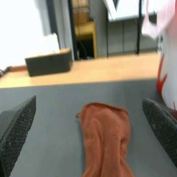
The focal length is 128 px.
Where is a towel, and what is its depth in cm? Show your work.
Pixel: (106, 136)
Edges: (83, 143), (129, 140)
Size in pixels = sqrt((129 - 83)^2 + (143 - 140)^2) = 46 px
Physical size: about 8.9 cm
Distance = focal length * physical size / size in pixels = 128 * 8.9 / 46 = 24.8 cm
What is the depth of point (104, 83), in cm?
47.3
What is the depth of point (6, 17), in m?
0.817
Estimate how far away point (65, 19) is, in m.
1.098
